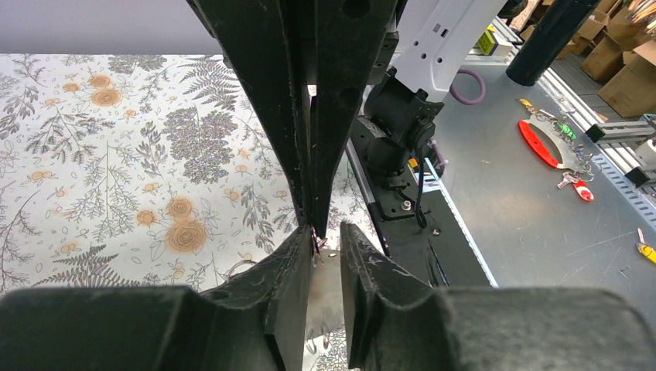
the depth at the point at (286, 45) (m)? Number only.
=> 0.094
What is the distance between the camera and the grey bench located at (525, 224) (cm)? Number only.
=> 49.3
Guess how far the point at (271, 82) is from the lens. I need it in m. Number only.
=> 0.106
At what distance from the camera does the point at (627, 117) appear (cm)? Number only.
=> 234.9
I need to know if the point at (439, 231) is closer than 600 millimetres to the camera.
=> Yep
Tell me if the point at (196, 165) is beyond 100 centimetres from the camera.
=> Nope
